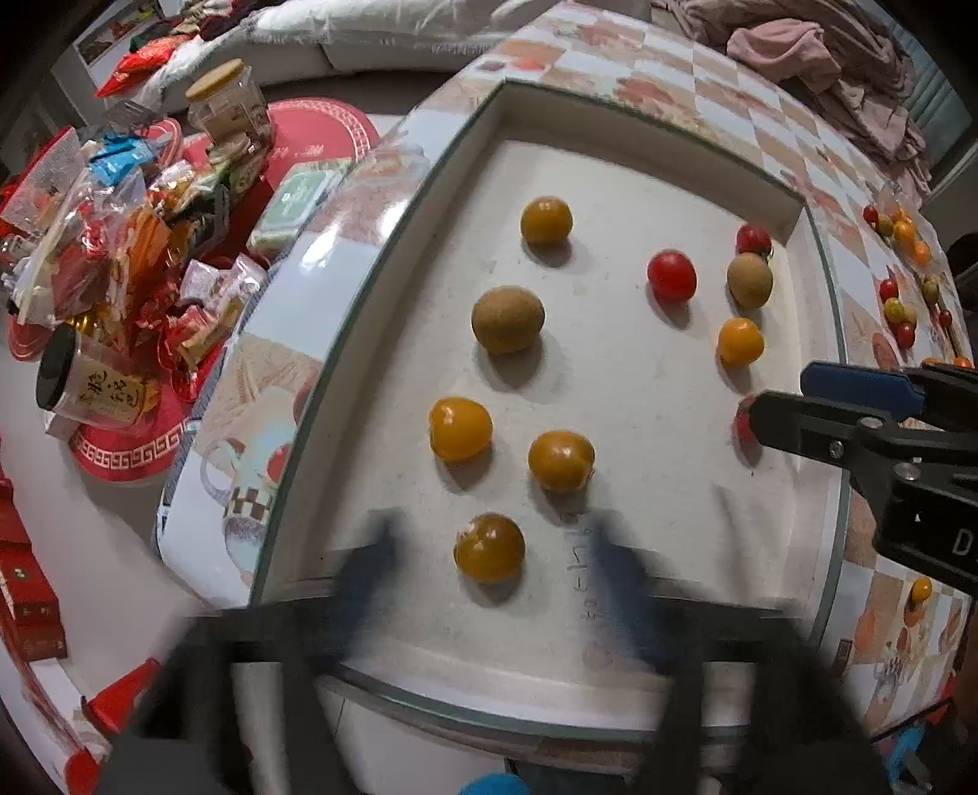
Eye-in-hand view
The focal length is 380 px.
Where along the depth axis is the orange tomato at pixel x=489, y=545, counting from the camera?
11.0 centimeters
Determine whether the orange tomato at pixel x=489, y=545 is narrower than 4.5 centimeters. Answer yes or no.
yes
